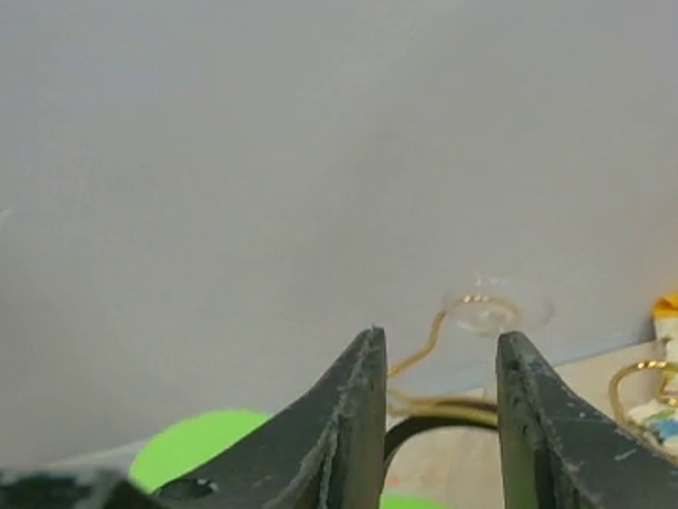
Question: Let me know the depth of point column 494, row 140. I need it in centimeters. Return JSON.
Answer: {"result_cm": 67.8}

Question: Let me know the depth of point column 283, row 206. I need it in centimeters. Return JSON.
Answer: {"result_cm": 64.7}

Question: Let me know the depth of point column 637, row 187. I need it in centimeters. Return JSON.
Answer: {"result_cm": 75.9}

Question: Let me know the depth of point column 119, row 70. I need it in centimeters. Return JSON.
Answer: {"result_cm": 55.6}

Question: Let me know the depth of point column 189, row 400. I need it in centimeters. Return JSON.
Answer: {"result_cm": 71.4}

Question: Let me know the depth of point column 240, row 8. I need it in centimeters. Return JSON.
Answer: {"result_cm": 55.9}

